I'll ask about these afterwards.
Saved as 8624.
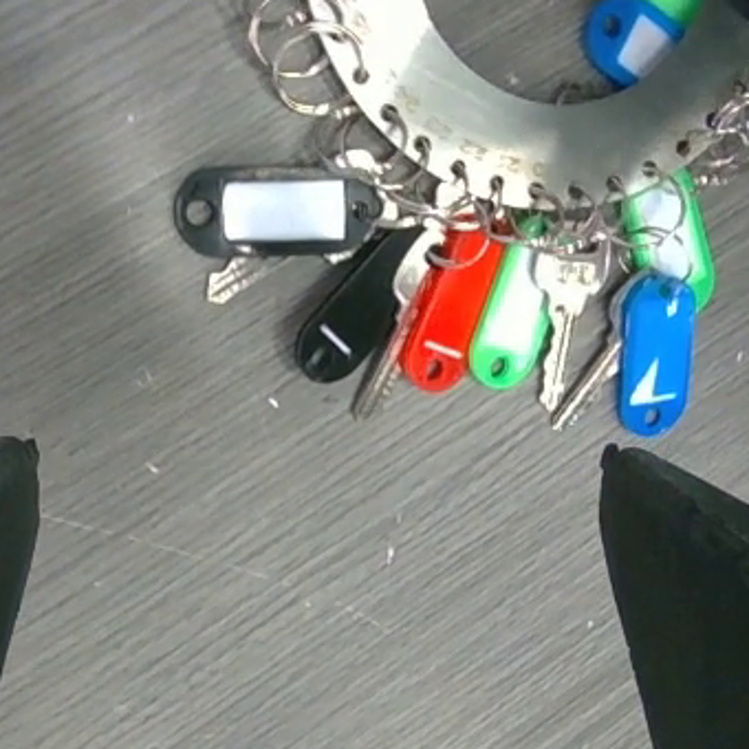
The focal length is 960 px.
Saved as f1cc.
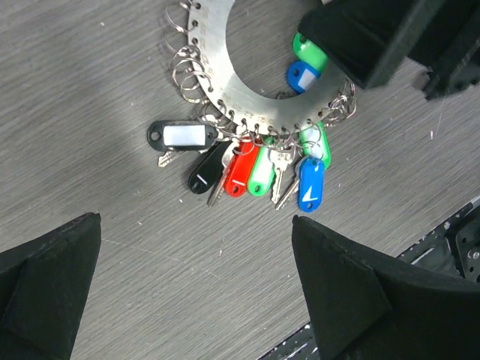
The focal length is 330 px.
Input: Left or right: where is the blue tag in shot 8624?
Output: Right.
